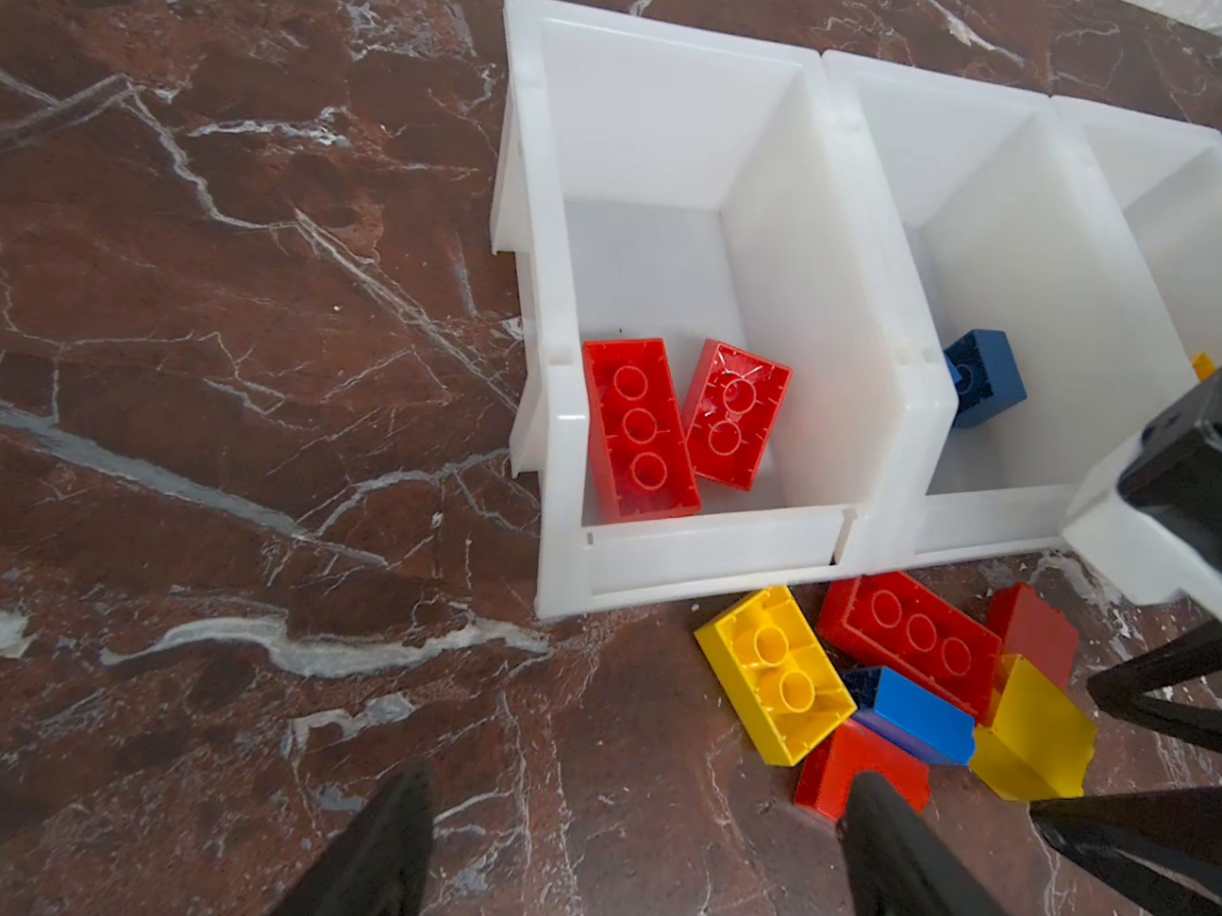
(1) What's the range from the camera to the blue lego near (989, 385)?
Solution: I'd estimate 279 mm.
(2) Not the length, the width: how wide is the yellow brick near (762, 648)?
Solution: Roughly 36 mm.
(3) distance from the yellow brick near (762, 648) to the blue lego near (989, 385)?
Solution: I get 154 mm.
